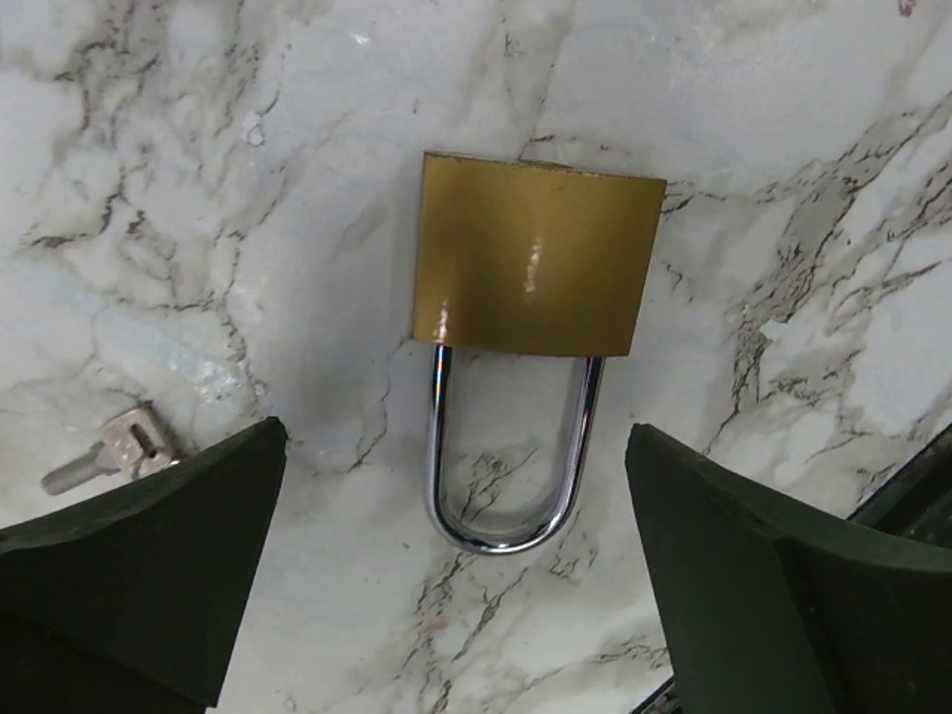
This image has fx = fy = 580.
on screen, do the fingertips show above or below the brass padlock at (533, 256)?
Below.
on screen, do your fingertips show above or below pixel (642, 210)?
Below.
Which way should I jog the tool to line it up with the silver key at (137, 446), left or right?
Left.
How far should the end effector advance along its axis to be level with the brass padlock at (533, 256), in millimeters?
23 millimeters.
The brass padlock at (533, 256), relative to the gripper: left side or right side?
Right.
